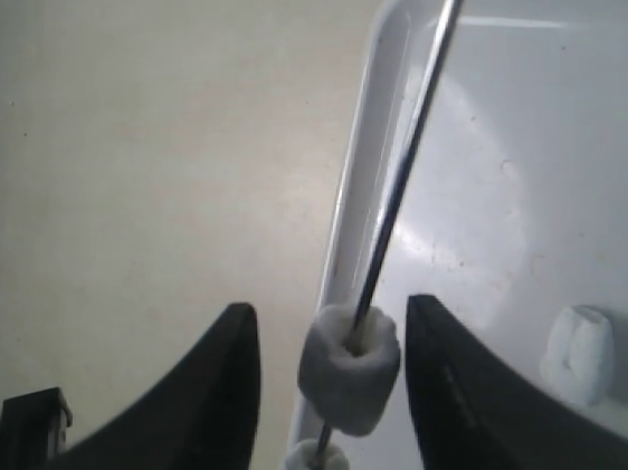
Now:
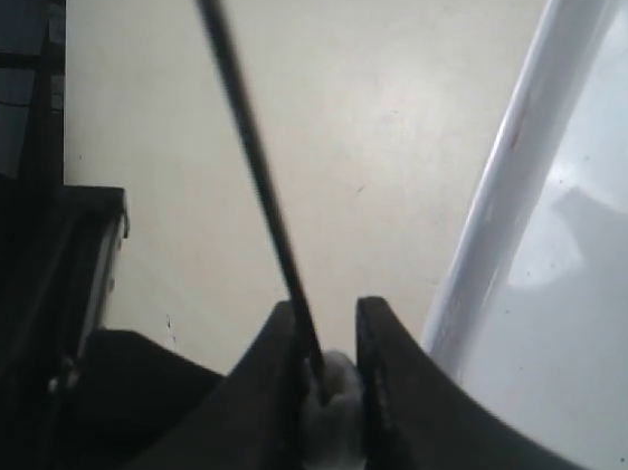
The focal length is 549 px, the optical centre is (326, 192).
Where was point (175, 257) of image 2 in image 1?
[82, 379]
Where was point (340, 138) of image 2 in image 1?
[219, 265]
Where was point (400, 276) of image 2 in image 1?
[273, 379]
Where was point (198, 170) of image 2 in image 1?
[101, 294]
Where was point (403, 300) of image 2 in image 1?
[277, 400]
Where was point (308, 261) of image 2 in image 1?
hidden
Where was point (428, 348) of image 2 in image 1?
[295, 440]
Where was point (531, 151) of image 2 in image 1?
[349, 275]
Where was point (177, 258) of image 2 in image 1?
[83, 380]
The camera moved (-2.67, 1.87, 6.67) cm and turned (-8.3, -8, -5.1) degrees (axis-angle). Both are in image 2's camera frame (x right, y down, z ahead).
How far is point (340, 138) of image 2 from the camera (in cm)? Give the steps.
Match in image 1: (219, 265)
Lens distortion: small
Without the rotation = (219, 265) rotated by (8.3, 8, 5.1) degrees = (295, 178)
Shift in x = 295 - 340 = -45 px
Pixels from centre = 295 - 326 = -31 px
Depth = (focal length * move right - pixels from centre * move ahead) / shift = (549 * (-2.67) - (-31) * 6.67) / (-45) = (-1465.83 - (-206.77)) / (-45) = -1259.06 / (-45) = 28.0 cm
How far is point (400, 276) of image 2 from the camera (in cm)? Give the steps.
Match in image 1: (273, 379)
Lens distortion: small
Without the rotation = (273, 379) rotated by (8.3, 8, 5.1) degrees = (338, 291)
Shift in x = 338 - 400 = -62 px
Pixels from centre = 338 - 326 = 12 px
Depth = (focal length * move right - pixels from centre * move ahead) / shift = (549 * (-2.67) - 12 * 6.67) / (-62) = (-1465.83 - 80.04) / (-62) = -1545.87 / (-62) = 24.9 cm
